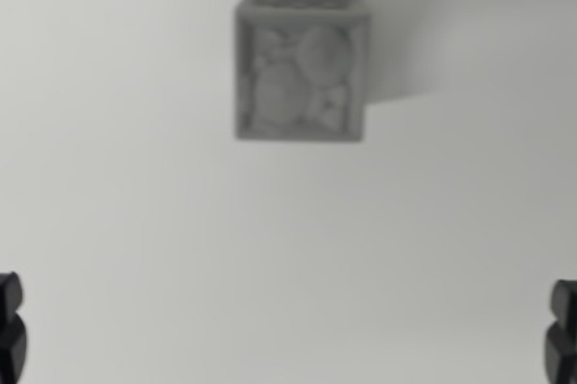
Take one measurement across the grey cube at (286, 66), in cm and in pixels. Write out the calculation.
True span ≈ 5.1 cm
Opposite edges: (236, 65), (365, 69)
Span in pixels = sqrt((365 - 236)^2 + (69 - 65)^2) = 129 px
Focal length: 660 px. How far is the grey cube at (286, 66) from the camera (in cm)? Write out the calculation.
Depth = focal length * true span / span in pixels = 660 * 5.1 / 129 = 26.1 cm
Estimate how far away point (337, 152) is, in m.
0.327
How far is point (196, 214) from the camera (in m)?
0.336
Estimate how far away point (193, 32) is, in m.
0.311
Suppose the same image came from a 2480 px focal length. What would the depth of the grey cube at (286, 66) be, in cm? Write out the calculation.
Depth = focal length * true span / span in pixels = 2480 * 5.1 / 129 = 98.0 cm
